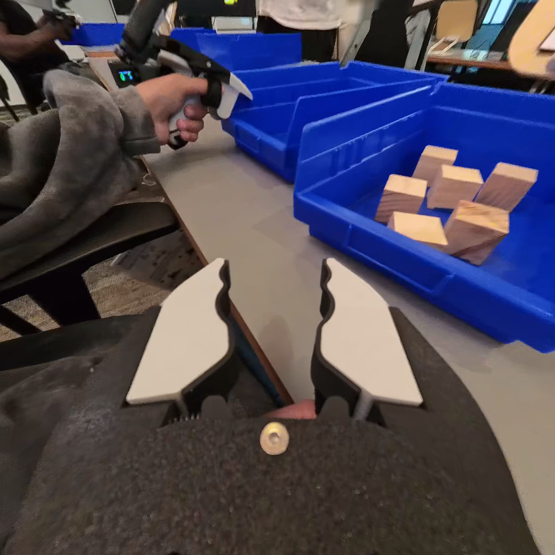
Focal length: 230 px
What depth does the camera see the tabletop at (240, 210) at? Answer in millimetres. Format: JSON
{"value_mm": 290}
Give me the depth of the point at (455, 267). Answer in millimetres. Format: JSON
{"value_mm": 153}
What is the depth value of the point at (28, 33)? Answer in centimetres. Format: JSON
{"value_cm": 127.4}
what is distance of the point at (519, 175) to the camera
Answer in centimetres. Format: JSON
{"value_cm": 26.3}
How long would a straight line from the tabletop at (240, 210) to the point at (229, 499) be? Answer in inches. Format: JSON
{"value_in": 11.0}
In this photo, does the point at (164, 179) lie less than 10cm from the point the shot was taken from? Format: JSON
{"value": false}
